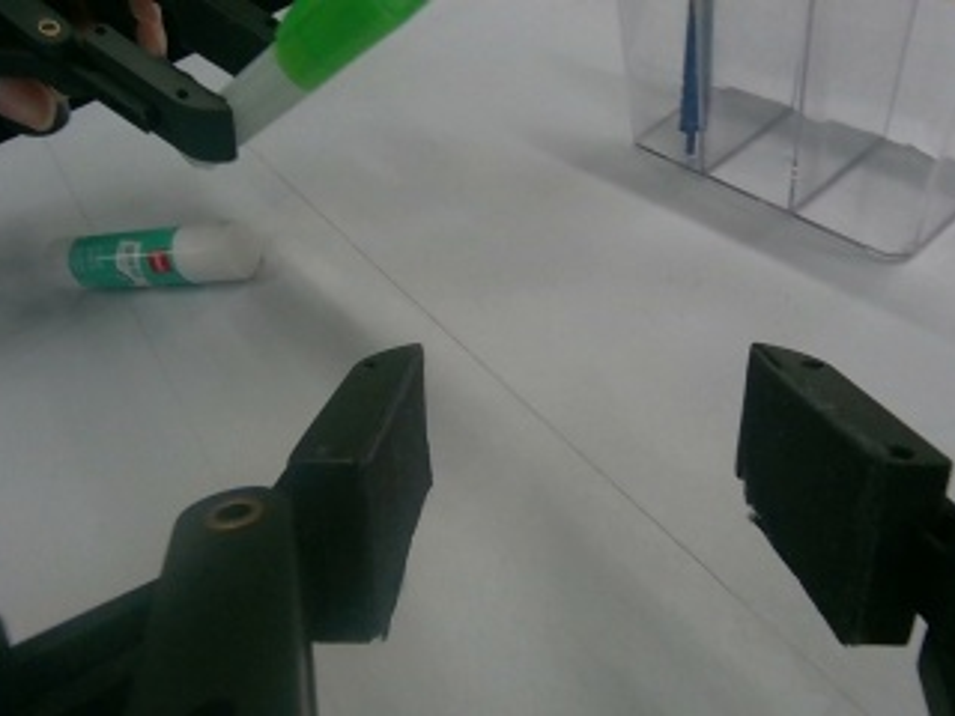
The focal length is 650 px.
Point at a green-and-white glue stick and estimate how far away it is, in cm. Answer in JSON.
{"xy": [320, 49], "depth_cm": 14.2}
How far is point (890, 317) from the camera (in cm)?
20.0
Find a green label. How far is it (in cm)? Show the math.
Location: (120, 261)
Endpoints: (127, 232), (130, 283)
Apparent span = sqrt((130 - 127)**2 + (283 - 232)**2) = 51 px
True span ~ 2.2 cm
Depth = focal length * true span / apparent span = 650 * 2.2 / 51 = 28.0 cm
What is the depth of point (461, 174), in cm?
30.1
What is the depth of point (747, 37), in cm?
20.2
